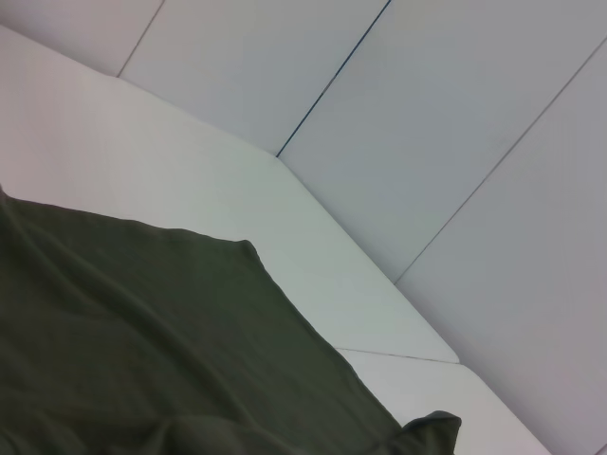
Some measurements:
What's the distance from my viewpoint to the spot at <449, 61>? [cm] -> 101.5 centimeters
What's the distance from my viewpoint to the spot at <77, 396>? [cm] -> 31.2 centimeters
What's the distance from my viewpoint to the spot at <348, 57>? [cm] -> 113.9 centimeters
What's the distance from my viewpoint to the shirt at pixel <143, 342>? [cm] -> 38.9 centimeters
